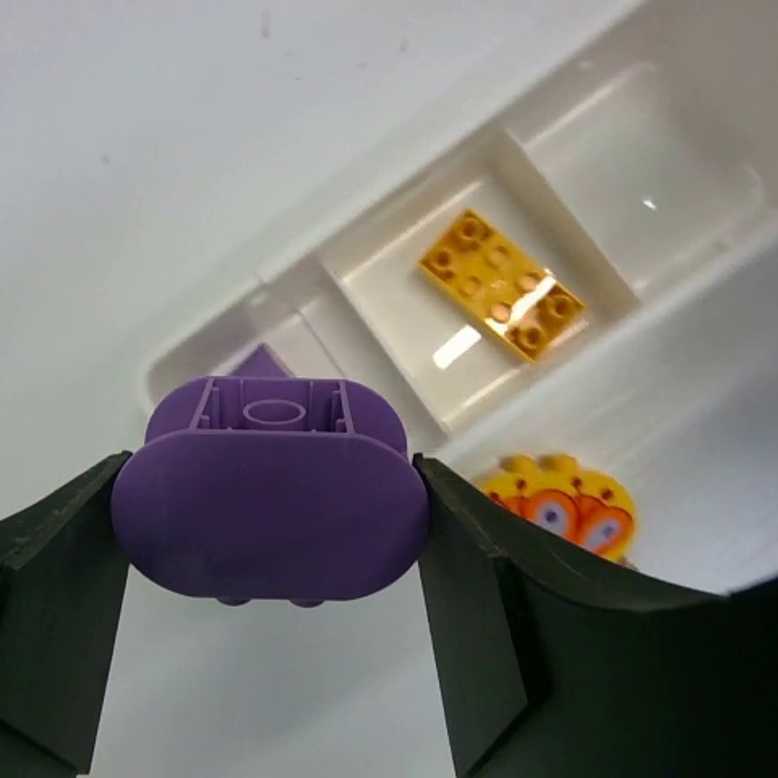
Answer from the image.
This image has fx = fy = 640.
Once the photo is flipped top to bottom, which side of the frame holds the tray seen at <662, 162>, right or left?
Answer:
right
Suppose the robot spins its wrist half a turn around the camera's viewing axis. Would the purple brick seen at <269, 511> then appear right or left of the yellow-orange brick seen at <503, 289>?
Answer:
right
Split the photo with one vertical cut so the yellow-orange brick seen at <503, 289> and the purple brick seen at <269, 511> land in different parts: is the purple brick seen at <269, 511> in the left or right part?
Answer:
left
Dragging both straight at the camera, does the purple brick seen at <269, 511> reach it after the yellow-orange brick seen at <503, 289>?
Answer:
no
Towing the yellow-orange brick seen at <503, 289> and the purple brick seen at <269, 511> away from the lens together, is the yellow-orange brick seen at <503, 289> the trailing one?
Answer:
no
